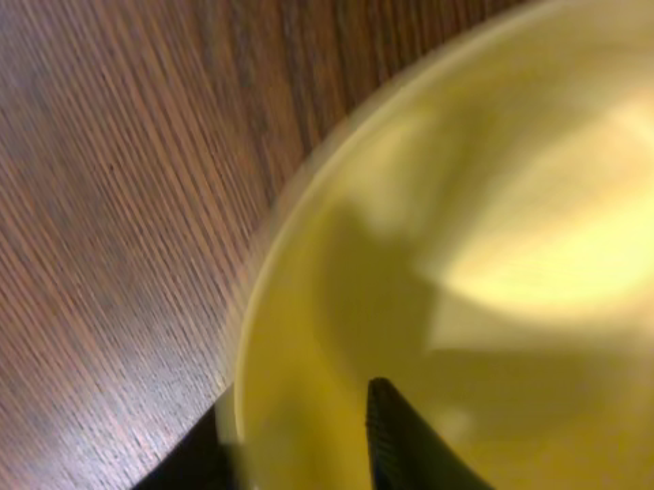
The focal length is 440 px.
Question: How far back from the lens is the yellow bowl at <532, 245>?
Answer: That's 4.2 inches.

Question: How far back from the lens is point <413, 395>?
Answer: That's 4.7 inches.

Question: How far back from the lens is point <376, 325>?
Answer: That's 4.5 inches.

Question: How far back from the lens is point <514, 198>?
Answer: That's 4.1 inches.

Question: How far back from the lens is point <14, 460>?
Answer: That's 5.0 inches.

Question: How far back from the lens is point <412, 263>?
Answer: That's 4.3 inches.

